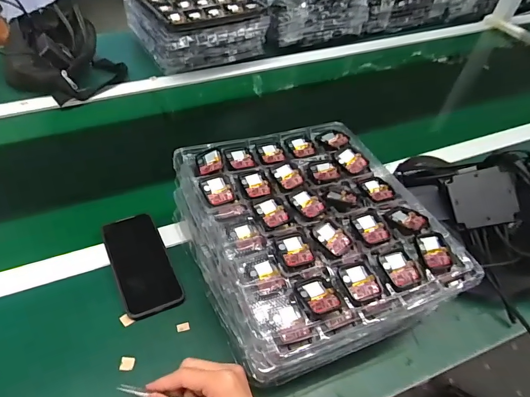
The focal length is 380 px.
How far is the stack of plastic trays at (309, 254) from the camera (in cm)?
50.1
